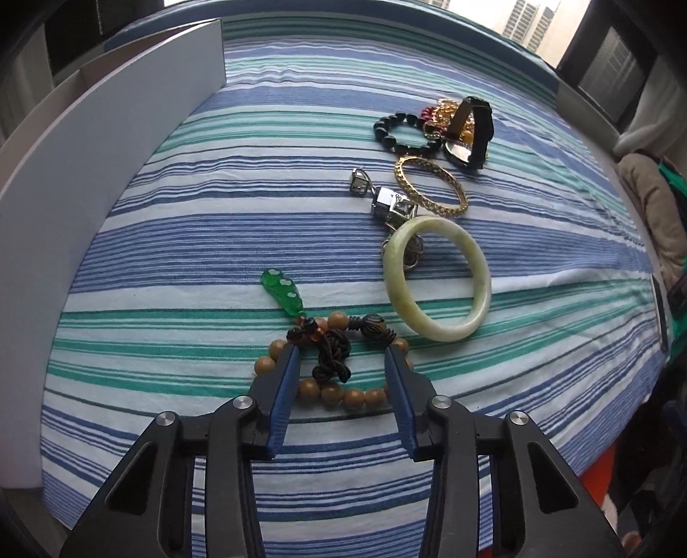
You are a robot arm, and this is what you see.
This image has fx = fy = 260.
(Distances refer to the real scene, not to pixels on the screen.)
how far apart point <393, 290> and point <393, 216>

5.5 centimeters

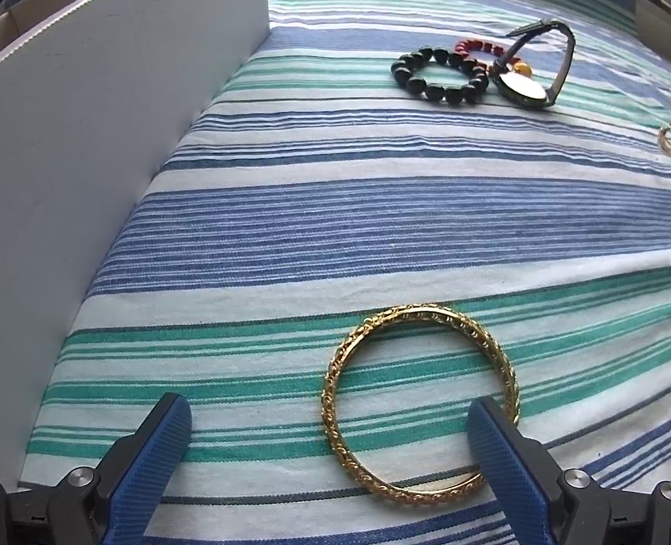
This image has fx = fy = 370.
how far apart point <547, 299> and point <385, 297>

6.9 centimeters

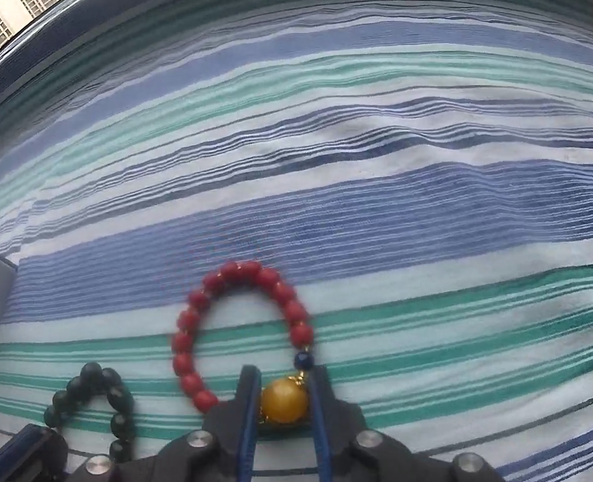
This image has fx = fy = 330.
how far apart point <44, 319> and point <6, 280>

6.3 centimeters

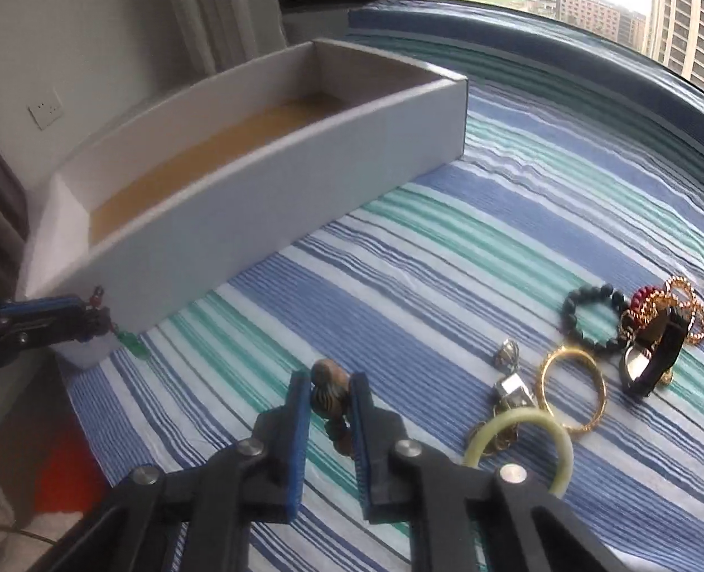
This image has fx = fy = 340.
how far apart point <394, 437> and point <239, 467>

3.8 centimeters

